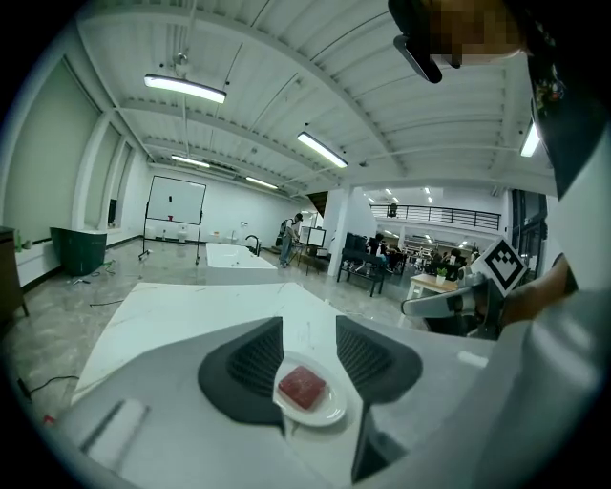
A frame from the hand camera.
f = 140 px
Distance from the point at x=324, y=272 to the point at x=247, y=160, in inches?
165.2 inches

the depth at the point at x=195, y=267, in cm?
257.3 centimeters

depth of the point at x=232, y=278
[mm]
1362 millimeters

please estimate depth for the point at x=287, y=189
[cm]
531.3 centimeters

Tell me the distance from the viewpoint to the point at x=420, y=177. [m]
2.474 meters

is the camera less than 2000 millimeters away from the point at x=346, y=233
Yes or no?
no

